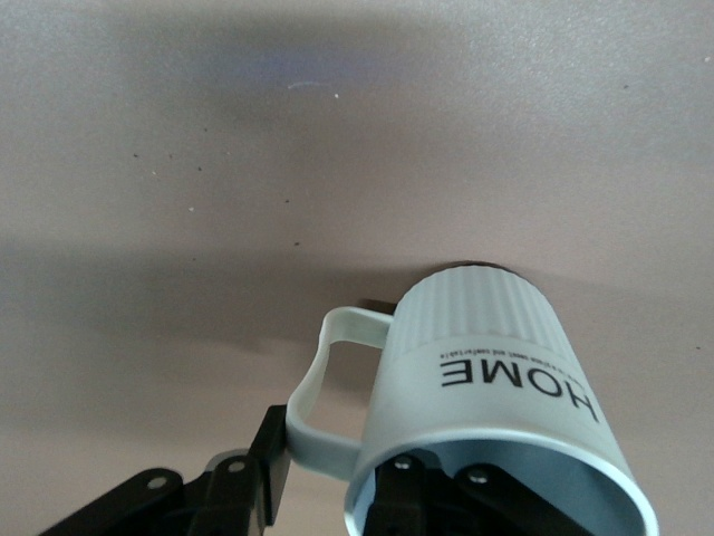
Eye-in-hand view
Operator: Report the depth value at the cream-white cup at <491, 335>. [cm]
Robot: 14.7 centimeters
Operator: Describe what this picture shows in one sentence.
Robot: A white mug with upside-down dark lettering lies tipped over on a plain, speckled beige-grey surface, with the black fingers of a gripper at its handle and rim.
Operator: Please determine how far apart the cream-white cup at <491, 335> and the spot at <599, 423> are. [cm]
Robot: 4.0 centimeters
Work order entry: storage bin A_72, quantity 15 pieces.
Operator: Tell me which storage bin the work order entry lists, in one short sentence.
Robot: The storage bin listed is A_72.
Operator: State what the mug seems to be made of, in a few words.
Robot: Glazed ceramic, it seems
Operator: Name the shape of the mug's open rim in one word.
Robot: Round
